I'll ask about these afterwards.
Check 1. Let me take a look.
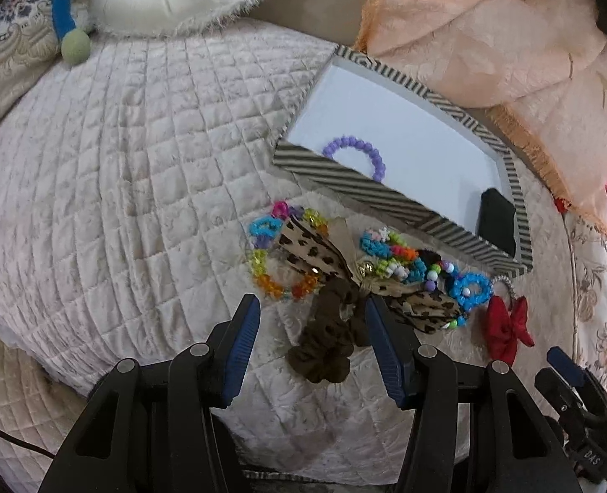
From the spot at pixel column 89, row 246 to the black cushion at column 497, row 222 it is 40.6 cm.
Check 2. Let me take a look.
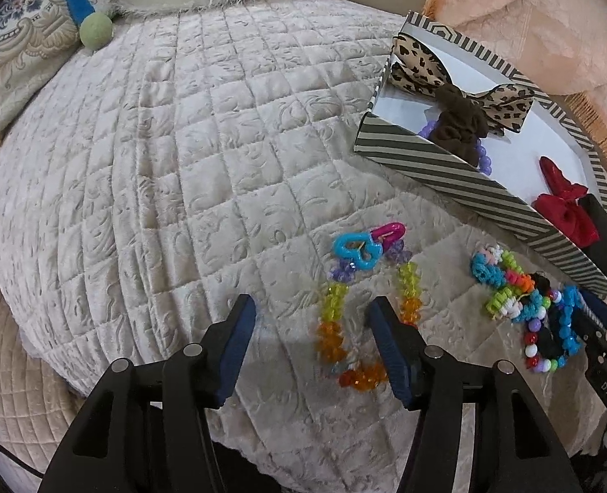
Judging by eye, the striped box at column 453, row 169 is 12.4 cm from the camera.
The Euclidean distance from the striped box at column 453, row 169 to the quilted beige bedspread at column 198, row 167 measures 15.1 cm.
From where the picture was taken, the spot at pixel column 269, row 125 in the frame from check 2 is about 15.9 cm away.
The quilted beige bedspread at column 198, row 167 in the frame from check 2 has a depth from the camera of 14.5 cm.
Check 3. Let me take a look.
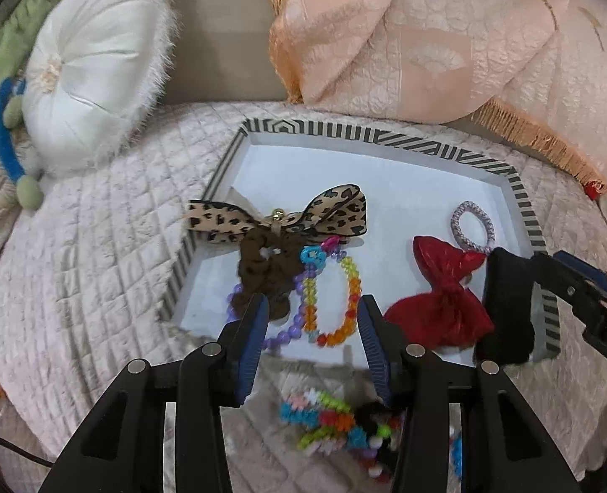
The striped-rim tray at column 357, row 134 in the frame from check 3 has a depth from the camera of 25.6 cm.
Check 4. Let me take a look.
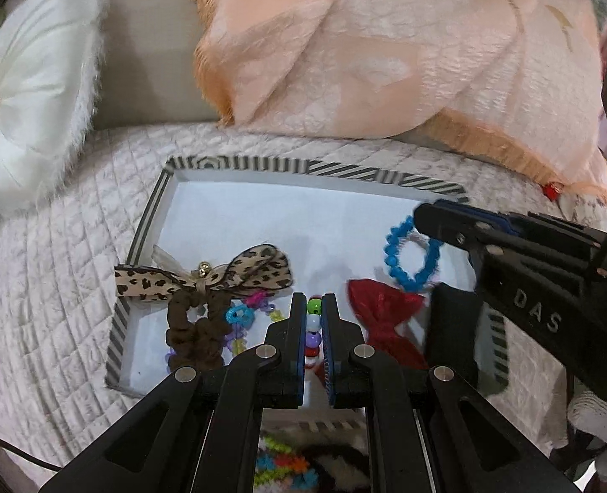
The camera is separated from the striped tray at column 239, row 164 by 24.8 cm.
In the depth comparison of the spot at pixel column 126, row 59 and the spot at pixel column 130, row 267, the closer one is the spot at pixel column 130, row 267.
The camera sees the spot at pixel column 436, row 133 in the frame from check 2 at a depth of 14.5 cm.
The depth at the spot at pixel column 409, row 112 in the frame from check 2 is 16.9 cm.
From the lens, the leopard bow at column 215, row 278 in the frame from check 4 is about 19.3 cm away.
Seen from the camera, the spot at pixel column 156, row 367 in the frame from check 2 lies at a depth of 7.2 cm.
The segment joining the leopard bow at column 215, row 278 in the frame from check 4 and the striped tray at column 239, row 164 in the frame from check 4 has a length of 12.1 cm.
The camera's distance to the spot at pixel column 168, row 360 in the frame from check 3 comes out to 17.5 cm.
